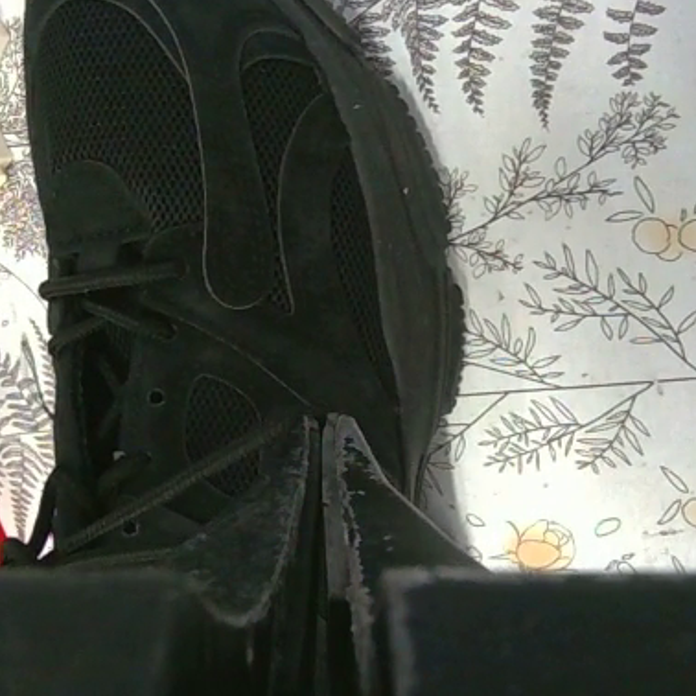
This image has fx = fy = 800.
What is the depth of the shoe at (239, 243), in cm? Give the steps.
Actual span ≈ 10.4 cm
Edge pixels: (47, 237), (447, 250)
Span in the image = √((447 - 47)² + (250 - 237)²) = 400 px
Depth = focal length × actual span / span in the image = 800 × 10.4 / 400 = 20.8 cm
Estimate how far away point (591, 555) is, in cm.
23.3
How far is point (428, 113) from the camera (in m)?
0.222
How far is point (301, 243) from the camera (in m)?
0.190
